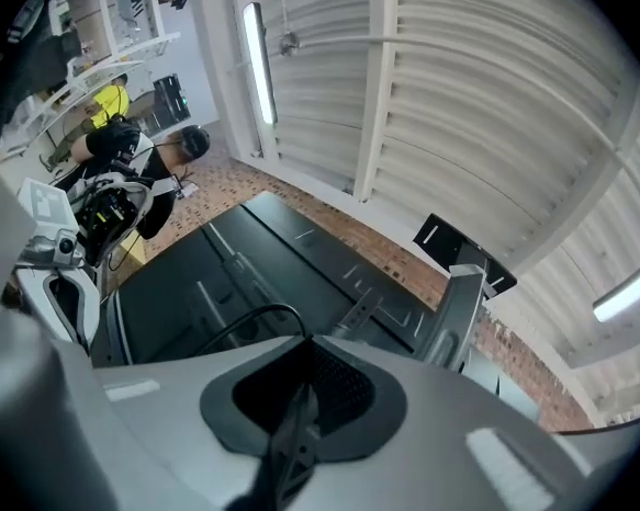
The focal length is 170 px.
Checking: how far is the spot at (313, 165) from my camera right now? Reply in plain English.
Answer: The camera sees the spot at (313, 165) at a depth of 1.8 m.
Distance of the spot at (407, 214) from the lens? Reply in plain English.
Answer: The estimated depth of the spot at (407, 214) from the camera is 1.5 m.
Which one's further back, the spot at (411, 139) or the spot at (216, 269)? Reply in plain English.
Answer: Between the spot at (411, 139) and the spot at (216, 269), the greater distance from the camera belongs to the spot at (411, 139).
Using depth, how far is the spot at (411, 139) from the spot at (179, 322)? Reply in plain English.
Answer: The segment joining the spot at (411, 139) and the spot at (179, 322) has a length of 1.6 m.
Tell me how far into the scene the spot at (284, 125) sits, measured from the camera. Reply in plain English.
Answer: From the viewpoint of this photo, the spot at (284, 125) is 1.7 m away.
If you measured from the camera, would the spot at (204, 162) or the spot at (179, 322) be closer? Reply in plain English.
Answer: Comparing the spot at (204, 162) and the spot at (179, 322), the smaller distance from the camera belongs to the spot at (179, 322).
